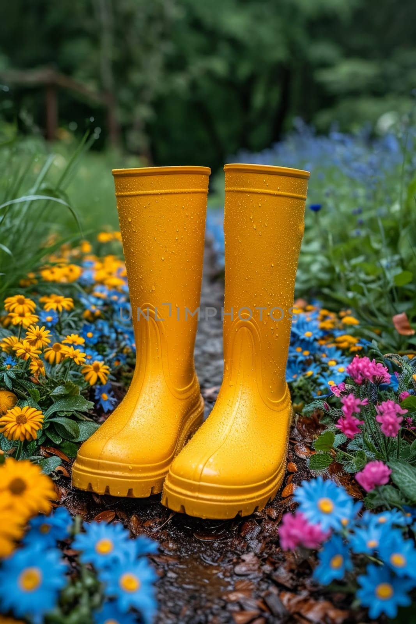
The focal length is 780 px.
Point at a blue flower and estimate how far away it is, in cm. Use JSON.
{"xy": [323, 503], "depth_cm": 62.4}
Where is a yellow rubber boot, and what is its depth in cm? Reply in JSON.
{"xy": [249, 352], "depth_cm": 83.2}
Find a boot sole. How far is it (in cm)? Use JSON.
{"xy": [131, 473], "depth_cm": 75.6}
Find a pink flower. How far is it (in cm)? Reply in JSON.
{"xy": [299, 532], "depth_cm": 60.6}
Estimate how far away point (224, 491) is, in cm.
72.9
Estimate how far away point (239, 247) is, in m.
0.824
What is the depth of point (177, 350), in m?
0.862
